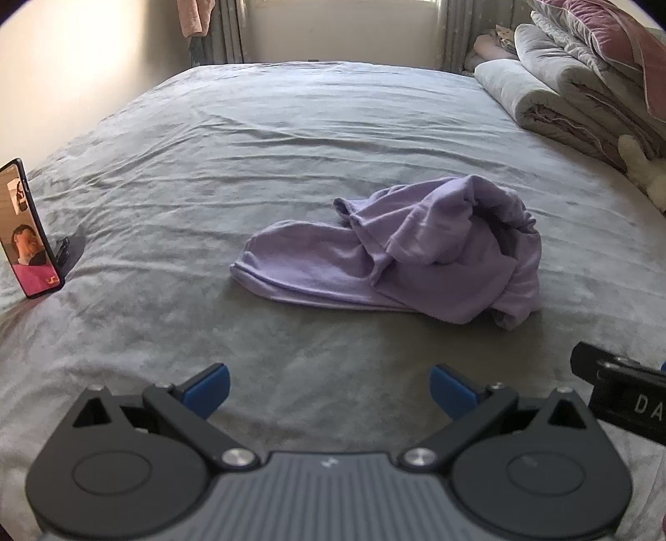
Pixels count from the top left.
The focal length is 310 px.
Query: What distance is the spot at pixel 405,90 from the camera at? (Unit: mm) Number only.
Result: 694
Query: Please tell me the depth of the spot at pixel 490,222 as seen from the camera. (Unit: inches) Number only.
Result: 8.8
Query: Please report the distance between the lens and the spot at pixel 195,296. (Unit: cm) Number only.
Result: 22.8
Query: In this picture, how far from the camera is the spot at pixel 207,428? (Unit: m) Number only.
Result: 0.070
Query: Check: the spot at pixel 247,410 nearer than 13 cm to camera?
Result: Nope.
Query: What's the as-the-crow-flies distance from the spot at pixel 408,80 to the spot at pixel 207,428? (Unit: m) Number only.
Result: 1.075
